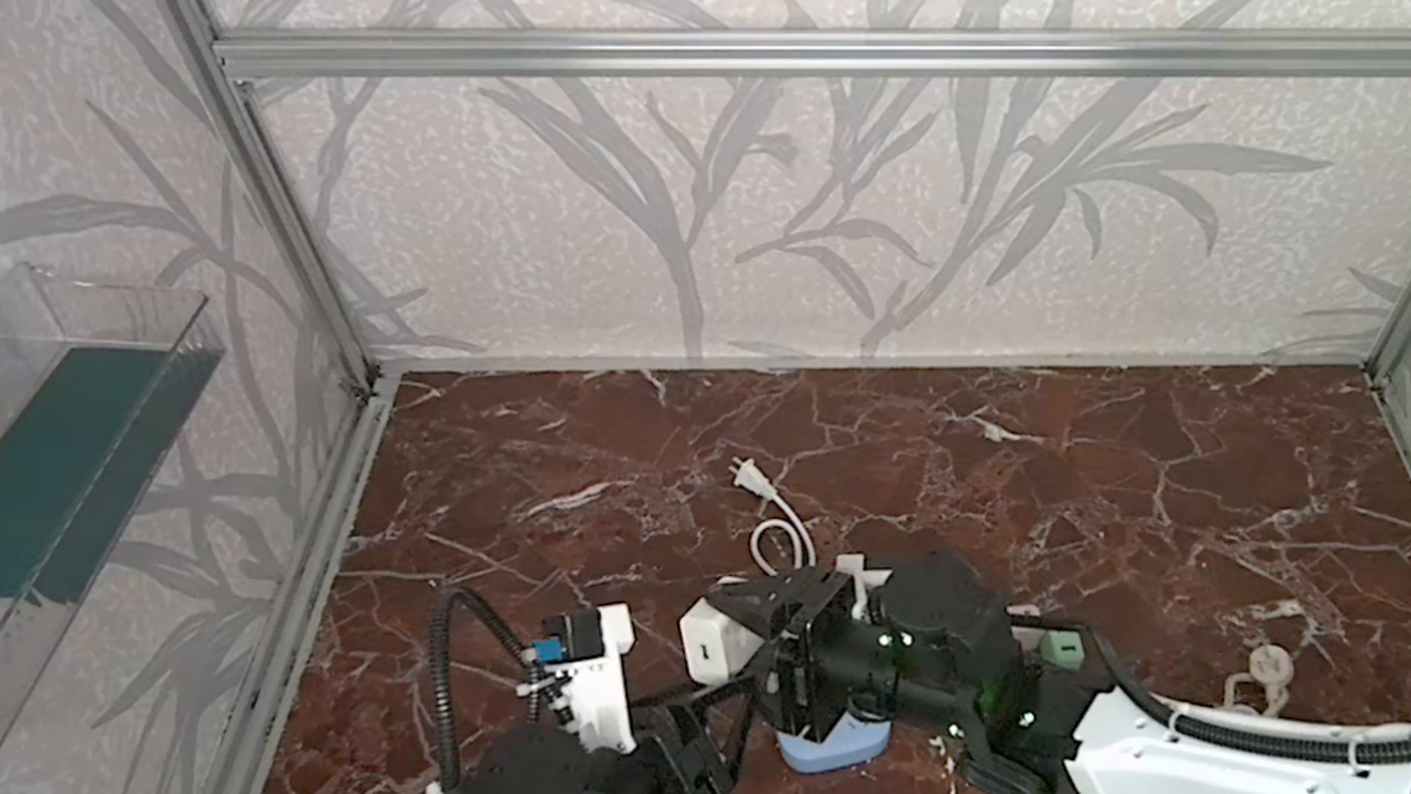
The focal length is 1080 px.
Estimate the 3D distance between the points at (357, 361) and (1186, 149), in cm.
93.9
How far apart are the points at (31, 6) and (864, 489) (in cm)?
79.7
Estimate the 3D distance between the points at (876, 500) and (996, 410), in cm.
18.7
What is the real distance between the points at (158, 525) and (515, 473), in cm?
33.2
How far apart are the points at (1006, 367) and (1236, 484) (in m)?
0.284
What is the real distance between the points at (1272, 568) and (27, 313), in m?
1.084
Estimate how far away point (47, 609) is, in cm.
62.2
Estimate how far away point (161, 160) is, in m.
0.933
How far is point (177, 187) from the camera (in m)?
0.949
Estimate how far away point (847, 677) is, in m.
0.692
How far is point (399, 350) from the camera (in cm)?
126.3
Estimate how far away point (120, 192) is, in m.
0.875
